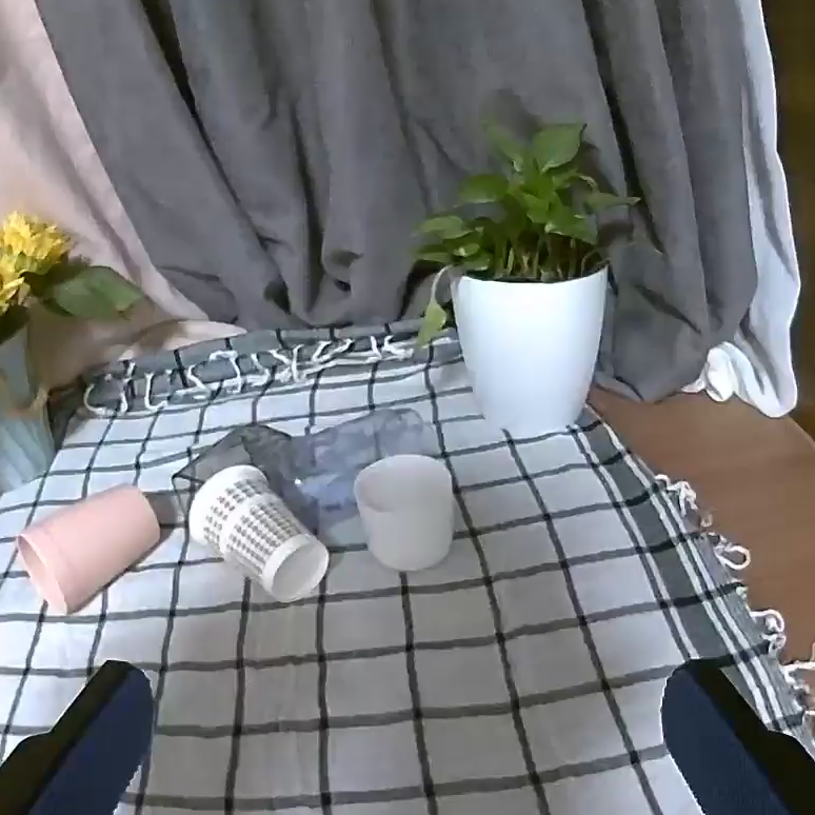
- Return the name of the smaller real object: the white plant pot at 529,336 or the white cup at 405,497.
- the white cup
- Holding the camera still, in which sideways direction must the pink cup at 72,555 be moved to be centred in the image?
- right
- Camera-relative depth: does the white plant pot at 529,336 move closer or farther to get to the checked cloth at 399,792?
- closer
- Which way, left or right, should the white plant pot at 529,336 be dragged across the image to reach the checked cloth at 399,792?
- left
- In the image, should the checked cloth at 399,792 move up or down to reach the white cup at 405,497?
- up
